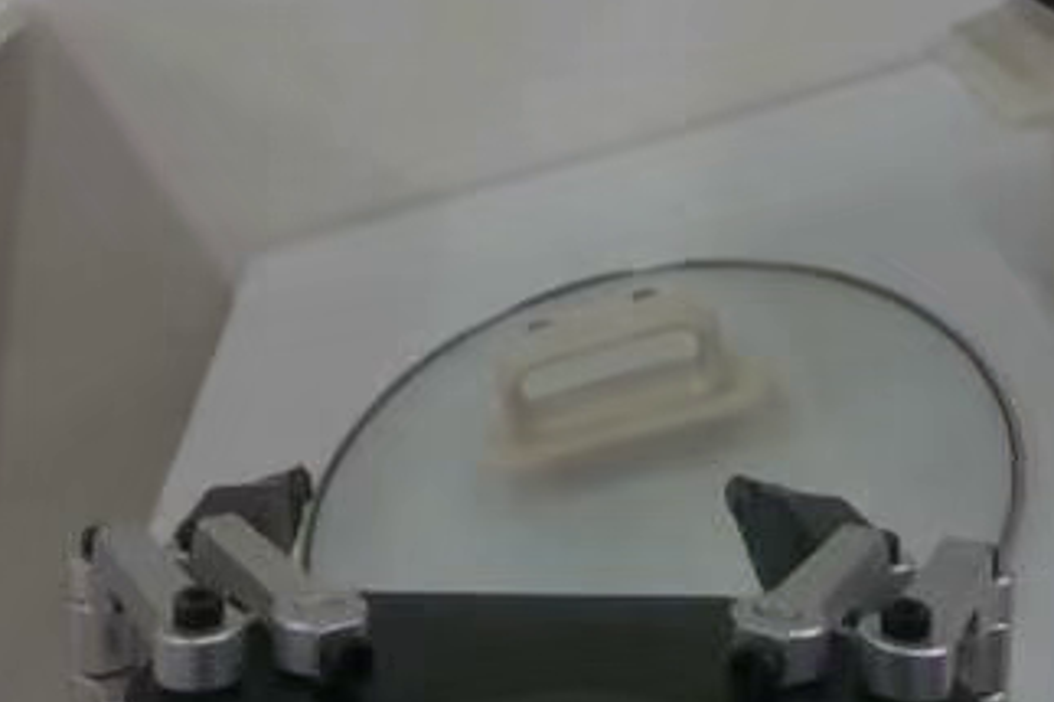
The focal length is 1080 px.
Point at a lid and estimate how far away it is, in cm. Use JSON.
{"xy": [536, 462], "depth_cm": 41.6}
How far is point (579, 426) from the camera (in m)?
0.415
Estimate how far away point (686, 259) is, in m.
0.556
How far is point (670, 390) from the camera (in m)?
0.409
